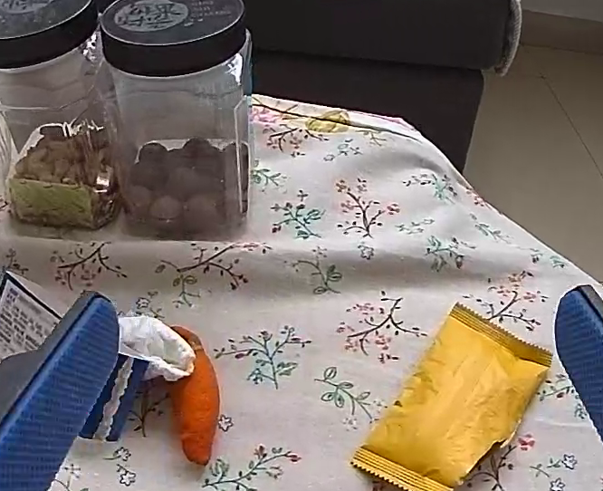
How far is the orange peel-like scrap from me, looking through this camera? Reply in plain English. Seen from the camera, the orange peel-like scrap lies at a depth of 29.2 cm.
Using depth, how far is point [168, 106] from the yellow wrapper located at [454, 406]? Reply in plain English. Point [168, 106] and the yellow wrapper located at [454, 406] sit about 23.4 cm from each other.
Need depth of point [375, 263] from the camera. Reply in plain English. Along the camera's viewing axis, point [375, 263] is 37.8 cm out.
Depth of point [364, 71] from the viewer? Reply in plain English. In camera coordinates, point [364, 71] has a depth of 63.0 cm.
